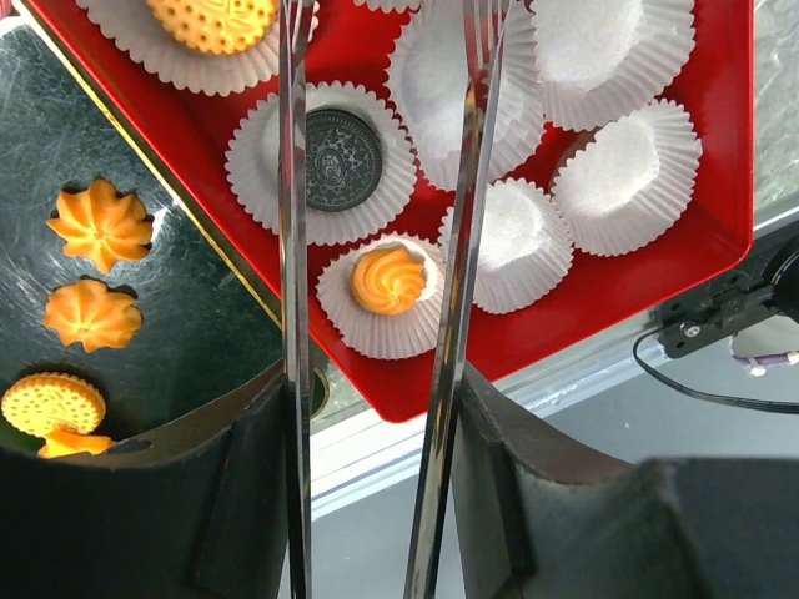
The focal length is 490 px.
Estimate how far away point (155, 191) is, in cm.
22.3
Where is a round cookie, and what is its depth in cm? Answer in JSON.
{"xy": [45, 402], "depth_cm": 26.7}
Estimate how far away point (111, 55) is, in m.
0.161
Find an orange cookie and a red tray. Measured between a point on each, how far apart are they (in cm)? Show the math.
Orange cookie: pixel (209, 25), depth ~ 17.9 cm
Red tray: pixel (187, 127), depth ~ 18.7 cm
Gap across the image ~ 3.7 cm
Depth gap = 18.7 - 17.9 = 0.8 cm
Distance = sqrt(gap across the image**2 + depth gap**2) = sqrt(3.7**2 + 0.8**2) = 3.8 cm
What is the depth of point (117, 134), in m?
0.206
